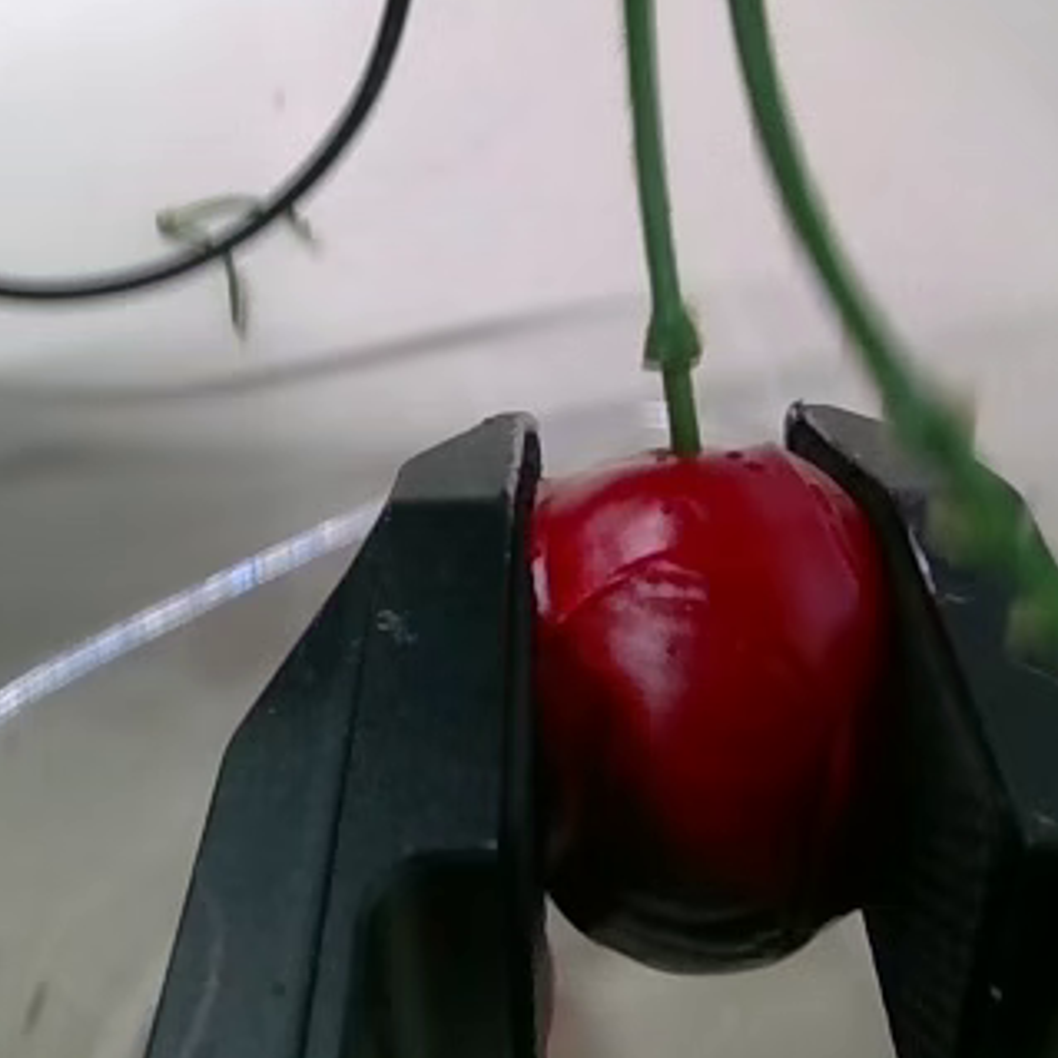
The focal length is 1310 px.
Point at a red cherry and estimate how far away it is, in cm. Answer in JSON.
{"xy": [708, 585], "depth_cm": 7.1}
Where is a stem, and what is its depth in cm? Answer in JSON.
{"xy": [1039, 628], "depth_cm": 6.7}
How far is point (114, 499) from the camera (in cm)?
29.2
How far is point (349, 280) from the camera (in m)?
0.326
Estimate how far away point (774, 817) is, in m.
0.068
